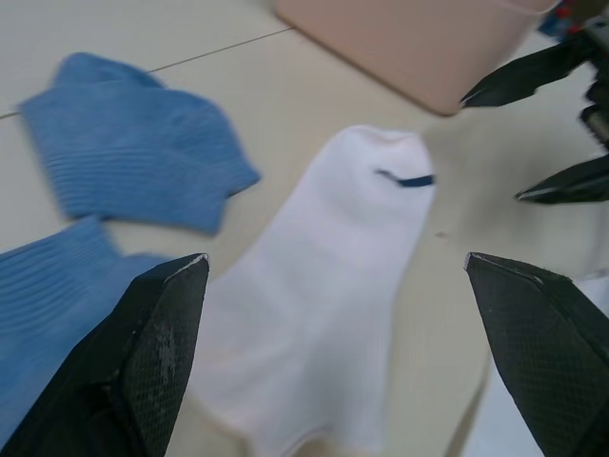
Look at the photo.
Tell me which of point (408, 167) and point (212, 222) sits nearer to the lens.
Point (212, 222)
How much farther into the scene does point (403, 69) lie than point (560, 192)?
13.0 cm
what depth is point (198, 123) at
22.4 cm
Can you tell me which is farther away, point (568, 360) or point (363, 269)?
Point (363, 269)
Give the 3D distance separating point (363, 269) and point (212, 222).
8.8 cm
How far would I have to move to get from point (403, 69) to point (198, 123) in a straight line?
19.5 cm
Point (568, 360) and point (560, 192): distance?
16.4 cm
